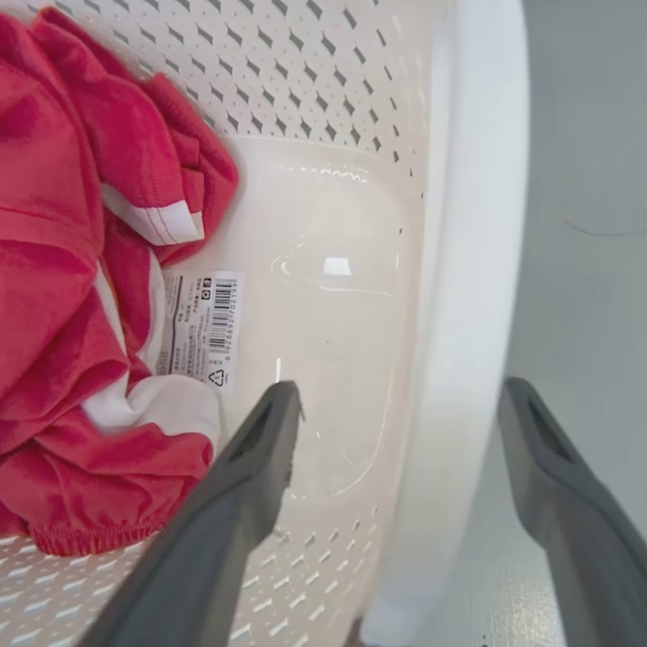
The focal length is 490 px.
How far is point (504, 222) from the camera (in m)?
0.077
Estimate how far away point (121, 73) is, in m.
0.183
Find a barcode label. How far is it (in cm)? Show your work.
Position in the image: (205, 326)
Edge pixels: (196, 378), (208, 271)
Size in the image = √((208 − 196)² + (378 − 271)²) = 108 px
Actual size ≈ 4.7 cm
Depth = focal length × actual size ÷ size in the image = 490 × 4.7 ÷ 108 = 21.3 cm
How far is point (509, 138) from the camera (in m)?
0.077
